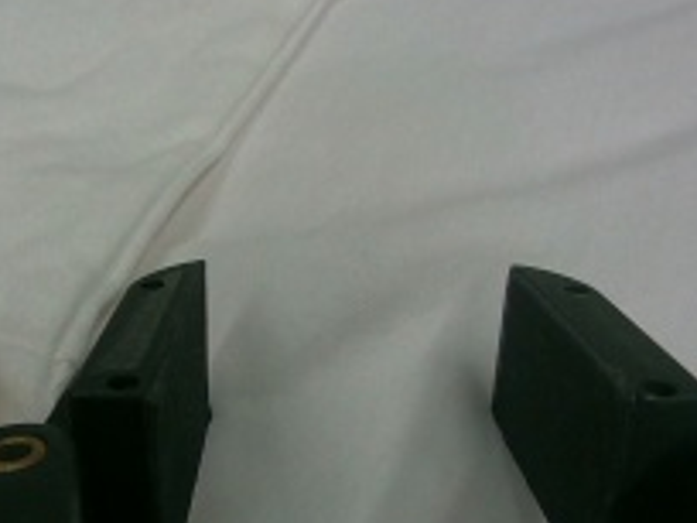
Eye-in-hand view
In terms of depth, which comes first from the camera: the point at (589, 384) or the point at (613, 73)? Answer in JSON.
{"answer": "point at (589, 384)"}
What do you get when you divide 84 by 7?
12
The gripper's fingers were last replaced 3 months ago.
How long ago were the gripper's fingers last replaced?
3 months ago
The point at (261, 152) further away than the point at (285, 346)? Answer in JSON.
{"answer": true}
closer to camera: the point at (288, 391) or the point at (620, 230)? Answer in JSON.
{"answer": "point at (288, 391)"}
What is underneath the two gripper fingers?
A wrinkled, whitish cloth is underneath the gripper fingers.
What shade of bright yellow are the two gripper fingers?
They are black, not yellow.
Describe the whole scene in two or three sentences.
Two black gripper fingers point into the view from the lower left and lower right. Beyond and between them is a plain, whitish cloth with soft wrinkles and a raised fold or seam running along the left side.
